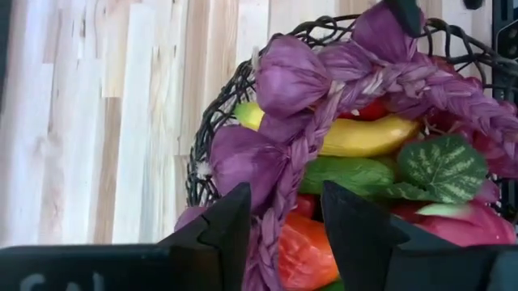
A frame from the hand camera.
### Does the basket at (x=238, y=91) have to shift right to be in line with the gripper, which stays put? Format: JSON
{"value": true}

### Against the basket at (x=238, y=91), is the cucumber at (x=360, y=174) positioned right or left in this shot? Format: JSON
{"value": "right"}

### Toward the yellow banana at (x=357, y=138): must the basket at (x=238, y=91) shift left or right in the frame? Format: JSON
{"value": "right"}

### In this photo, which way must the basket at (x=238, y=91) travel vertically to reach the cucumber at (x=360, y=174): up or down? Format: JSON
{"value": "down"}

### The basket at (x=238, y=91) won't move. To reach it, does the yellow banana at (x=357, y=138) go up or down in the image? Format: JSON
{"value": "up"}

